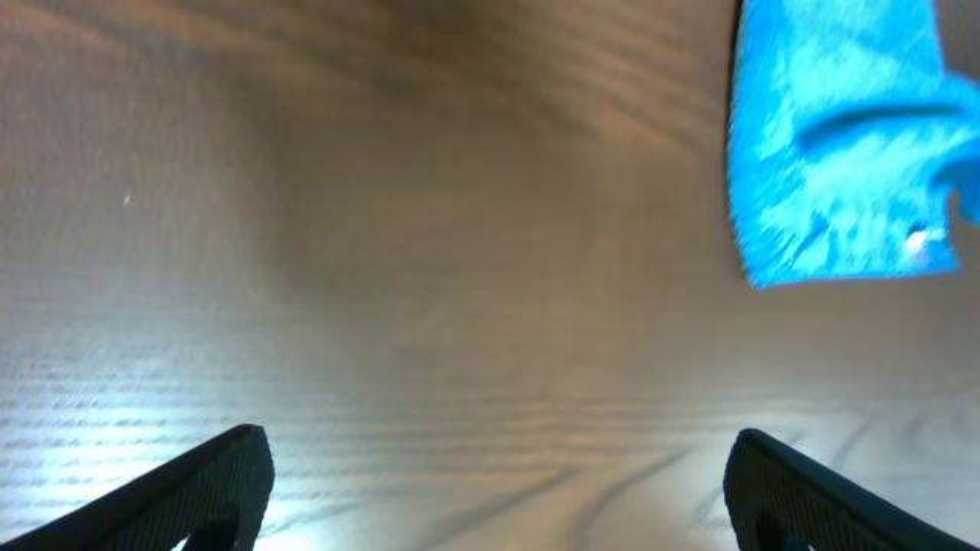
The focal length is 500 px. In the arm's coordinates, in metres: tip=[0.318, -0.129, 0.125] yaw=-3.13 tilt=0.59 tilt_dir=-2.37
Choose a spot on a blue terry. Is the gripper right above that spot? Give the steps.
Blue terry: at (855, 120)
Where the gripper would land: (354, 334)
Gap right in the image ≈ 0.314 m
Gap up in the image ≈ 0.123 m
Image right, in the arm's axes = (cos(yaw), sin(yaw)) = (cos(-3.13), sin(-3.13)) = (-1.000, -0.012)
Image up, in the arm's axes = (-sin(yaw), cos(yaw)) = (0.012, -1.000)
Move = gap right × image right + gap up × image up = 0.314 × (-1.000, -0.012) + 0.123 × (0.012, -1.000) = (-0.313, -0.127) m
New position = tip + move = (0.318, -0.129) + (-0.313, -0.127) = (0.005, -0.256) m
Distance to move = √((-0.313)² + (-0.127)²) = 0.338 m
Lined up (within 0.02 m)? 0.338 ≥ 0.02, so no
